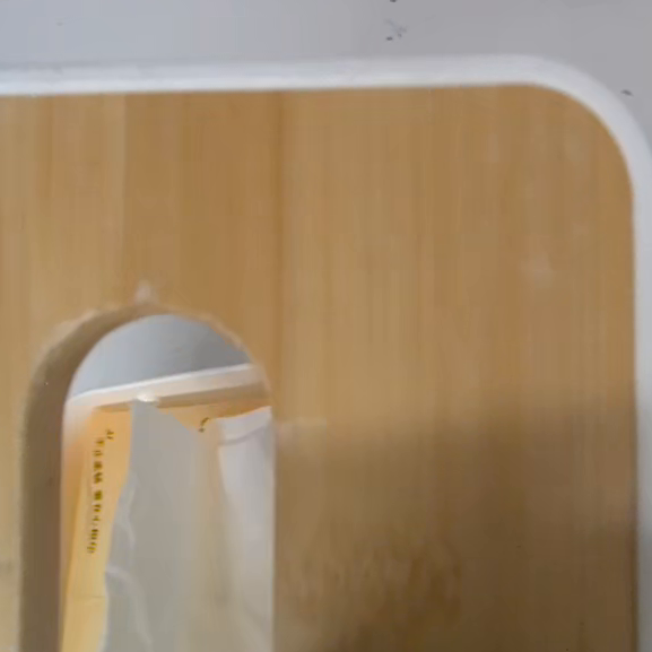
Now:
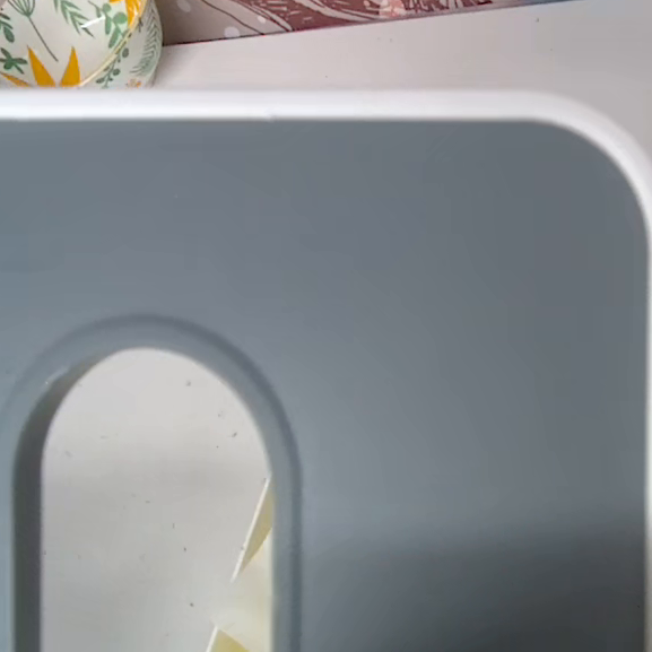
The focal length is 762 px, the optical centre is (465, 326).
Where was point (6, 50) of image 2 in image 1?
out of view
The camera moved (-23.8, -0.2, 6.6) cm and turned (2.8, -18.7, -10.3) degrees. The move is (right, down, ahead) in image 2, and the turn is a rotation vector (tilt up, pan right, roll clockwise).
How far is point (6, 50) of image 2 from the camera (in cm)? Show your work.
Match in image 1: out of view, so can't triangulate
Depth by eye ~ 48.7 cm
